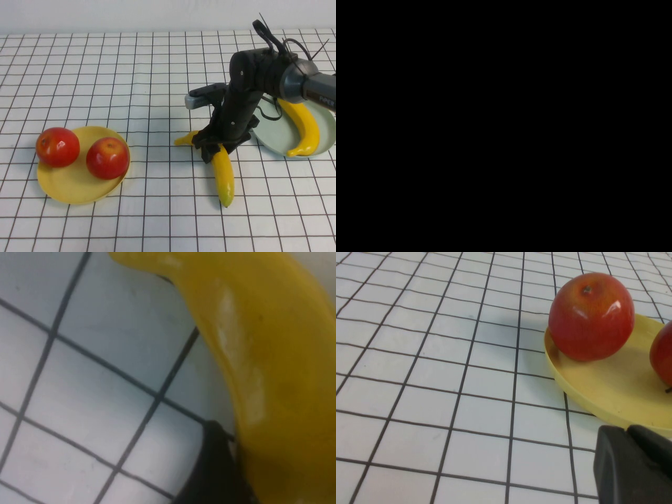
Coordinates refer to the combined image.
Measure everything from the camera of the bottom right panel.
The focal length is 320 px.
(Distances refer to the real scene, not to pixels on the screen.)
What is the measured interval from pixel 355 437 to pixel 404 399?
1.94 inches

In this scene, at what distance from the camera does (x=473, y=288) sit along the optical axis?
16.58 inches

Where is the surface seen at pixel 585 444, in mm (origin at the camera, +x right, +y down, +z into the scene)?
(68, 51, 258)

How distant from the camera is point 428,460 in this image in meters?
0.229

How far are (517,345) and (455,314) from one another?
85mm

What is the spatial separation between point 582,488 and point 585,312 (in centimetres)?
14.8

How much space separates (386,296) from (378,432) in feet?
0.655

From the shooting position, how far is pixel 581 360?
31.6cm

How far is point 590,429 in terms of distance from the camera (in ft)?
0.888

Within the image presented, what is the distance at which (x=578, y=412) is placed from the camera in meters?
0.282

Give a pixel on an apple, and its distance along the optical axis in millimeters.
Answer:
[591, 309], 279 millimeters

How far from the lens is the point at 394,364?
296 mm

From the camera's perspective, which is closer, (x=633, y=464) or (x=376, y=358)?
(x=633, y=464)

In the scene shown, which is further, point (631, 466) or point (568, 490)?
point (568, 490)

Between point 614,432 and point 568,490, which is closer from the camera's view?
point 614,432

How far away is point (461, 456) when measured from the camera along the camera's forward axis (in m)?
0.234

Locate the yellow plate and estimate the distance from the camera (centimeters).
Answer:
[609,389], 30.8 centimeters

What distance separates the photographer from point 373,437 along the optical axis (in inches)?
9.32

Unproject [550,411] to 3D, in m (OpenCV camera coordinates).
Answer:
(0.042, 0.026, 0.279)
